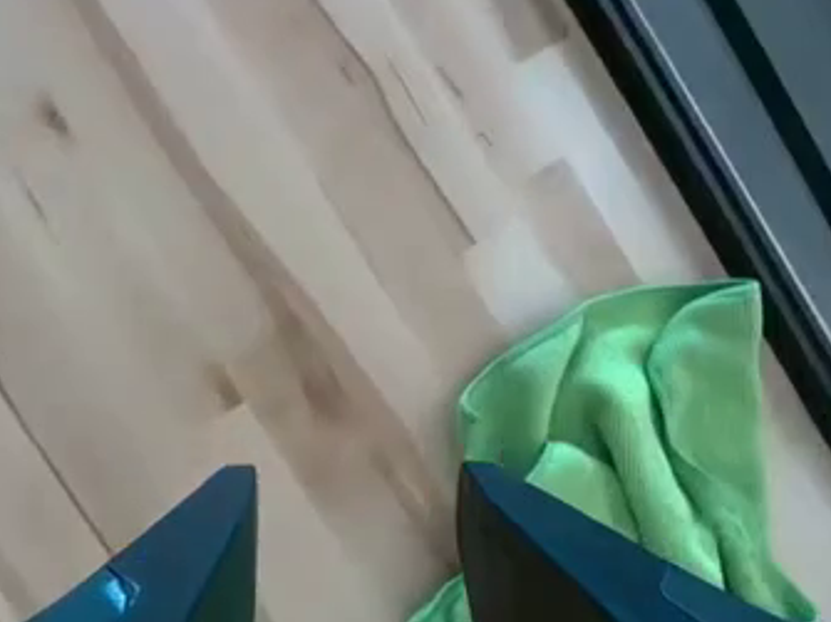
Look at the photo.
Operator: What is the projected distance from the fingertips to the green towel at pixel (611, 410) along the approach direction? Measure in inches.
Robot: Roughly 11 inches
Operator: is the gripper right of the green towel at pixel (611, 410)
Robot: No
